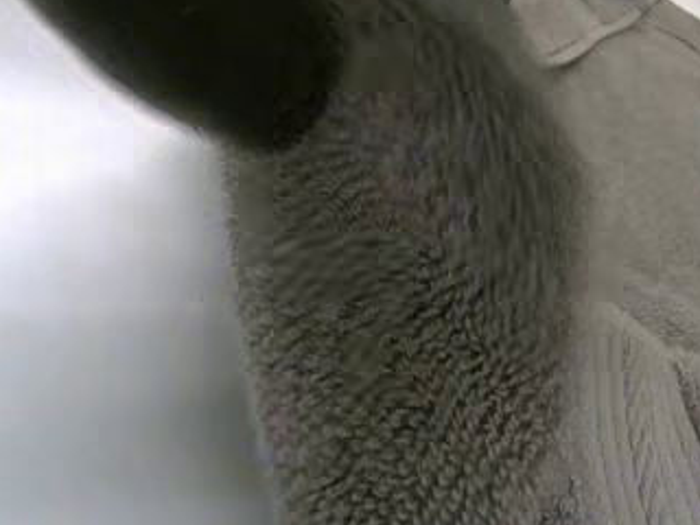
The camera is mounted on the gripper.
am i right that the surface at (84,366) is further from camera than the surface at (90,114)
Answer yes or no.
no
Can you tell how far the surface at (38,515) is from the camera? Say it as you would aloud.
one hundred forty-eight millimetres
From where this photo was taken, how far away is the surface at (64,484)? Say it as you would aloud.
one hundred fifty-three millimetres
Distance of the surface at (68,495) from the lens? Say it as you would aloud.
one hundred fifty-two millimetres
